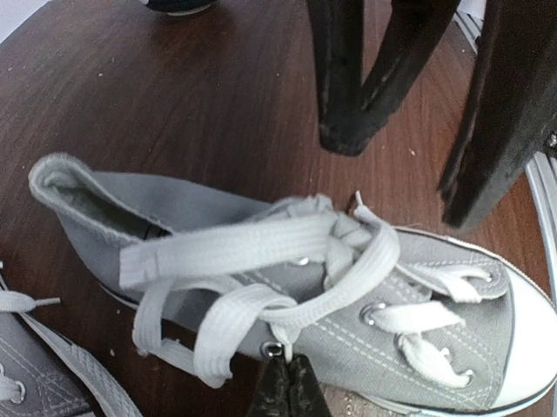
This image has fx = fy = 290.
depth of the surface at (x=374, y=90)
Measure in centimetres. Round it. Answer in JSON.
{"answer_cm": 8}
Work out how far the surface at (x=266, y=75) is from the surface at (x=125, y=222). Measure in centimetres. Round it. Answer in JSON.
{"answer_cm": 17}
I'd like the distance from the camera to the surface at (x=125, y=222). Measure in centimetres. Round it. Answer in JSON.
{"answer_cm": 10}
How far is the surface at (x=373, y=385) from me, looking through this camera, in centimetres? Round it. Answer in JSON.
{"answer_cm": 9}
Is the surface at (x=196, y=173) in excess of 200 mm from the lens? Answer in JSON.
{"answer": false}
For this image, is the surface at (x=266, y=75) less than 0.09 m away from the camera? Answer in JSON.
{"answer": false}
